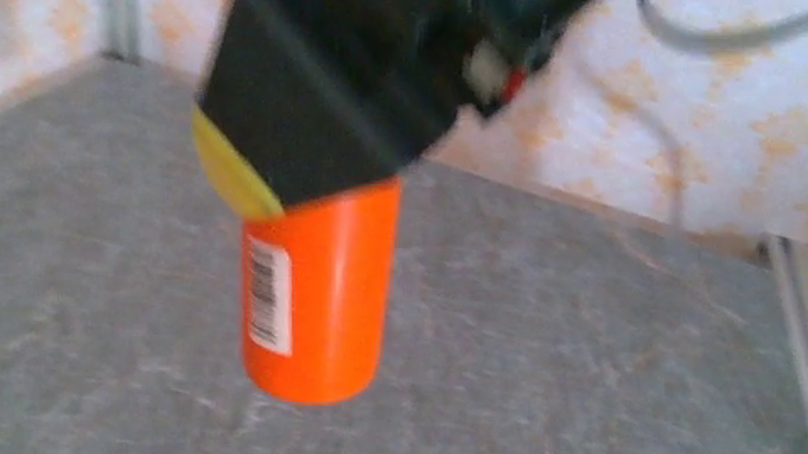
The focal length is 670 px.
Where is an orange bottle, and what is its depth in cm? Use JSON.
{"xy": [316, 262], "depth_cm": 20.4}
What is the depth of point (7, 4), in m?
0.631
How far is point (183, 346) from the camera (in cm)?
41.6
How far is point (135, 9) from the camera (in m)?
0.757
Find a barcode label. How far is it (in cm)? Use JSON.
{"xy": [270, 262], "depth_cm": 20.7}
